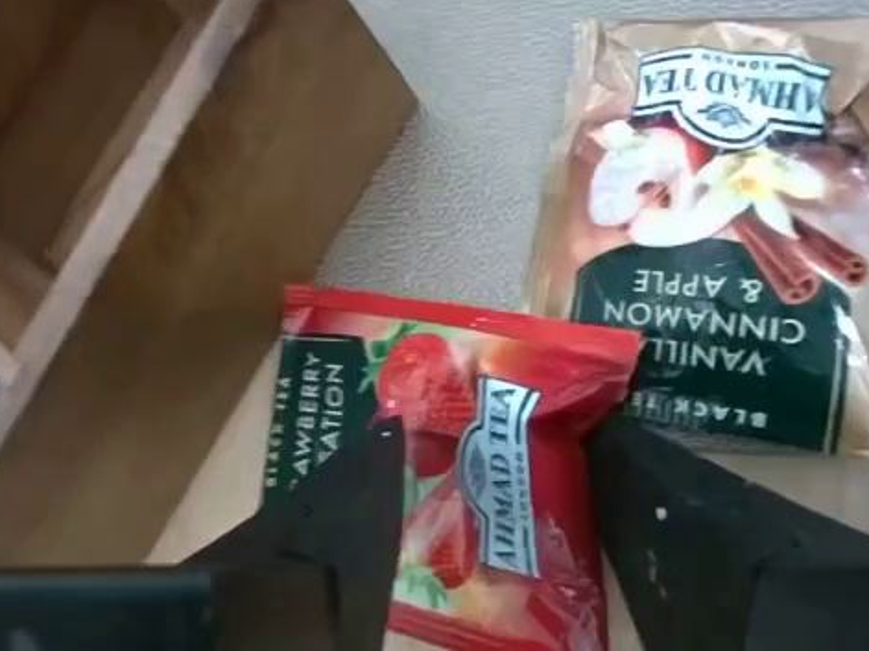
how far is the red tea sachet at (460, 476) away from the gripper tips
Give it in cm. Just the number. 1.8
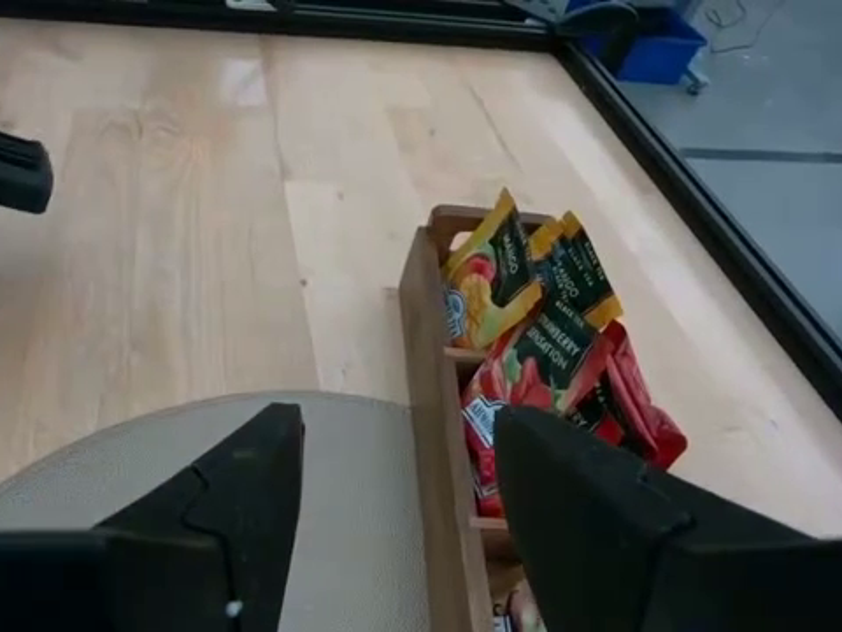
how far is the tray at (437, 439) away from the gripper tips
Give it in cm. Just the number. 14.2
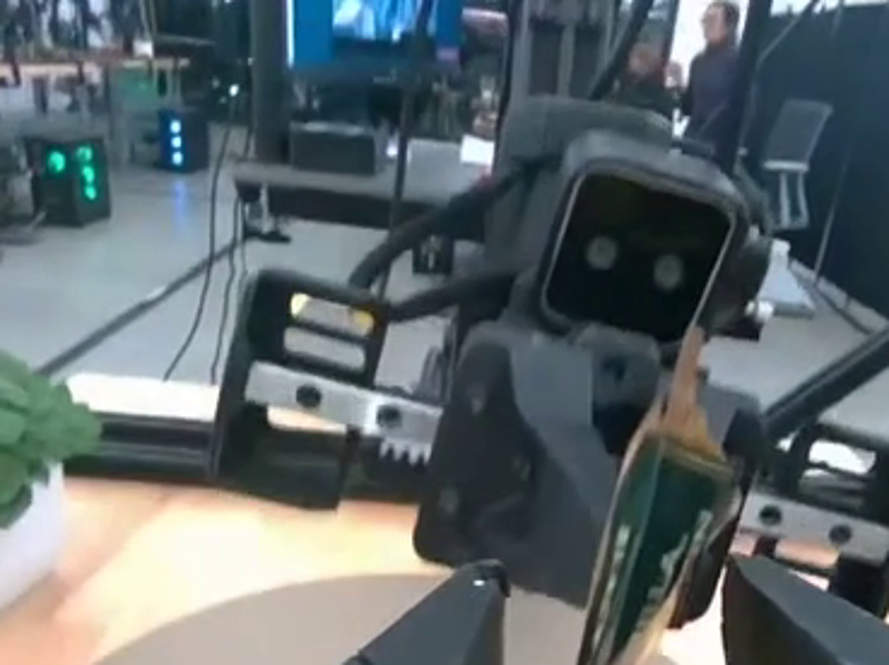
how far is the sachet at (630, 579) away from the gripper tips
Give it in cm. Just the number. 2.1
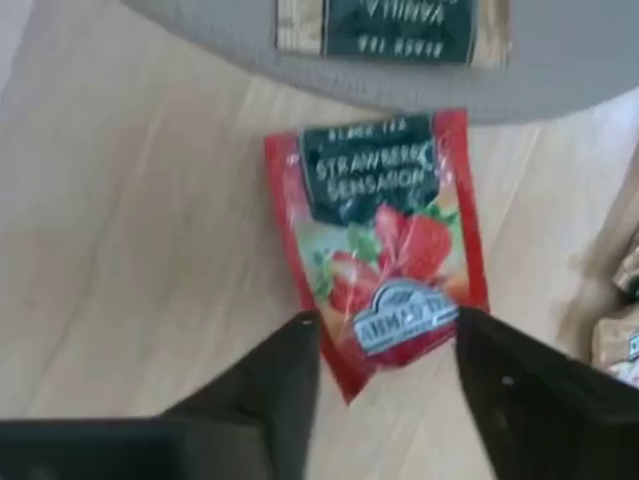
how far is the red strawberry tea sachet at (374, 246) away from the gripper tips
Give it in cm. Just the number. 2.0
